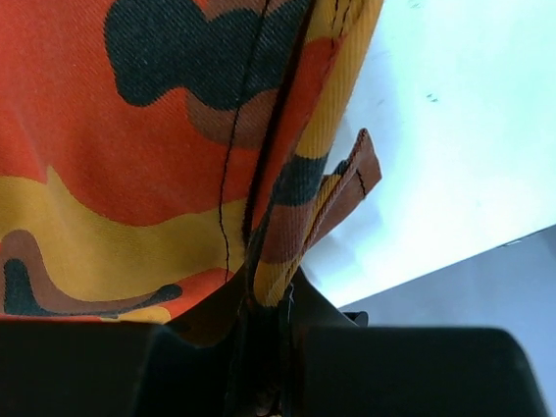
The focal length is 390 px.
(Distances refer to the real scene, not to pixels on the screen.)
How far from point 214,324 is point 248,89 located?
61 mm

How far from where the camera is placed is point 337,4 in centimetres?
8.3

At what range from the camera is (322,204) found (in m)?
0.11

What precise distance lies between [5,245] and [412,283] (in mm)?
212

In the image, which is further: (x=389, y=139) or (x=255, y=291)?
(x=389, y=139)

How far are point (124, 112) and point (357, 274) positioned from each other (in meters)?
0.15

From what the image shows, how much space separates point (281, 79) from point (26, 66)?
6.5cm

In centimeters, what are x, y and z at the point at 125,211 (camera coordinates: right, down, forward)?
(-5.1, 0.1, 12.9)

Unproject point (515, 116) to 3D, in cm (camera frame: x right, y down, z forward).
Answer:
(9.4, -3.7, 14.9)

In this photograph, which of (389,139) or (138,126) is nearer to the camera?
(138,126)

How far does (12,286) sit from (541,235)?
27.0 cm

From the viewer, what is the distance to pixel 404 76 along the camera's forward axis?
5.02 inches

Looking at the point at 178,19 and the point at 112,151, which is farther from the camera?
the point at 112,151

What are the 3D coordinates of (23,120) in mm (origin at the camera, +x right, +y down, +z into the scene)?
(-72, -25, 109)

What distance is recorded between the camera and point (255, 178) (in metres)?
0.12

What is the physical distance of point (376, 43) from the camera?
0.385ft

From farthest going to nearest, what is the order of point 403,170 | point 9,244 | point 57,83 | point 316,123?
point 403,170
point 9,244
point 57,83
point 316,123

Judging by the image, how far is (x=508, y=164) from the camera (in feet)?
0.56

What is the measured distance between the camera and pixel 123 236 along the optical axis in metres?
0.14

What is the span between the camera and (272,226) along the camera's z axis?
87mm

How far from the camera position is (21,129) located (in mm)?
111

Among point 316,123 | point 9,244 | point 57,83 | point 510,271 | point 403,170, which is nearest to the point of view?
point 316,123

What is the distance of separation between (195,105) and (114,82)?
21 millimetres
